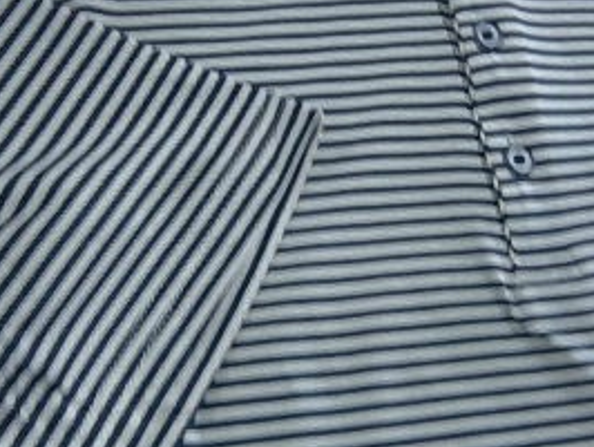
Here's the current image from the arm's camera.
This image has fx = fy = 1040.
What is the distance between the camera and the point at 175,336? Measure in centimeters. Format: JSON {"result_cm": 32.7}
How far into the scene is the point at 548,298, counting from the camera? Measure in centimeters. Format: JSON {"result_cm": 36.2}
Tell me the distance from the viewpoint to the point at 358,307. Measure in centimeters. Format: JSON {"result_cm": 34.7}
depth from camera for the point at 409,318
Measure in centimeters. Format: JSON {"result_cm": 34.9}
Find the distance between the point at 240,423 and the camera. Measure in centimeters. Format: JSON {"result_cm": 32.5}
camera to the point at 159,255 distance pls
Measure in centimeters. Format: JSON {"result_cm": 33.5}
